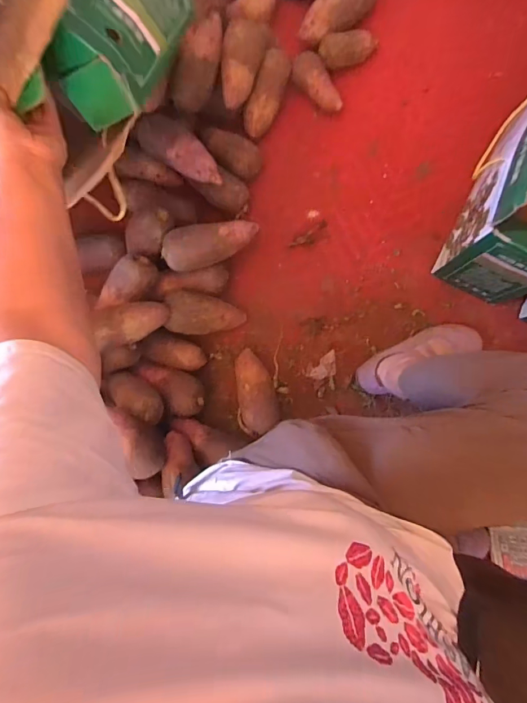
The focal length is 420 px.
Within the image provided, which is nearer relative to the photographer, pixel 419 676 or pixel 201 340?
pixel 419 676

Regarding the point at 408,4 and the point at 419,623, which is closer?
the point at 419,623

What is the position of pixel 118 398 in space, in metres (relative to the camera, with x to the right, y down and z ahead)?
(-0.250, 0.080, 0.719)

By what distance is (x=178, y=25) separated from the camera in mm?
584

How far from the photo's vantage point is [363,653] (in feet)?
0.80

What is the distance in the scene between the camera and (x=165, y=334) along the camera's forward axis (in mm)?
779

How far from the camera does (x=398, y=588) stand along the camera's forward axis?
29.6cm

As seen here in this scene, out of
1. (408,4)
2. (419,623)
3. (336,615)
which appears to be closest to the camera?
(336,615)

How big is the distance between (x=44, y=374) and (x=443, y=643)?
0.33 metres

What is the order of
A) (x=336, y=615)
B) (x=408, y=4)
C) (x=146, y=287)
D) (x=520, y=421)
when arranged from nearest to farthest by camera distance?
(x=336, y=615) < (x=520, y=421) < (x=146, y=287) < (x=408, y=4)

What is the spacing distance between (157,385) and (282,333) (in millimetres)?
262

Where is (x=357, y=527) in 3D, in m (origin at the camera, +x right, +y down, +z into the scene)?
(0.069, 0.129, 0.308)

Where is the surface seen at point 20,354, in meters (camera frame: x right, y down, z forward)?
(-0.149, 0.002, 0.258)

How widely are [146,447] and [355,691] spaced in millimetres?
496

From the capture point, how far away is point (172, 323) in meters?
0.77

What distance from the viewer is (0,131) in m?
0.42

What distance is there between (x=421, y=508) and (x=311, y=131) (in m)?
0.72

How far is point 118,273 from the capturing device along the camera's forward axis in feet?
2.35

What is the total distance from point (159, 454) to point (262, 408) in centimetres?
19.6

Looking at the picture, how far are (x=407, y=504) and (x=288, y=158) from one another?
0.68 m

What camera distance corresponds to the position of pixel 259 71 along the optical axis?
2.525 ft

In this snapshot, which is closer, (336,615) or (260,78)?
(336,615)

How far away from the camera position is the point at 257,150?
0.81m
